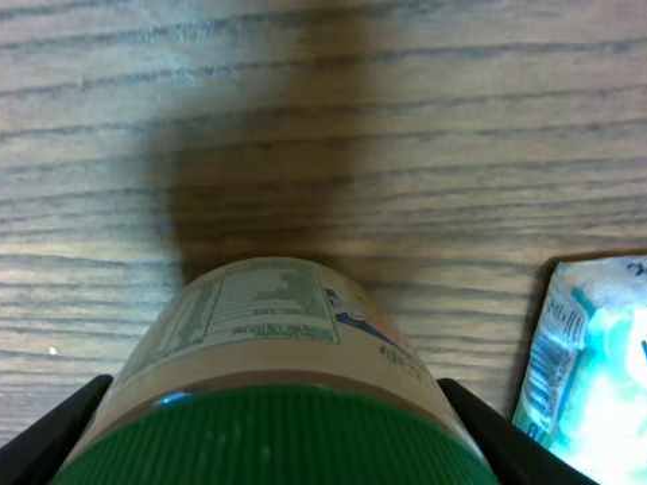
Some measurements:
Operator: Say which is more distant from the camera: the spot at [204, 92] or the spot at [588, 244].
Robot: spot at [588, 244]
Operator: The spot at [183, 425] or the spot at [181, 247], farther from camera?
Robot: spot at [181, 247]
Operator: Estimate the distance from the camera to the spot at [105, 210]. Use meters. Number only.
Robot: 0.106
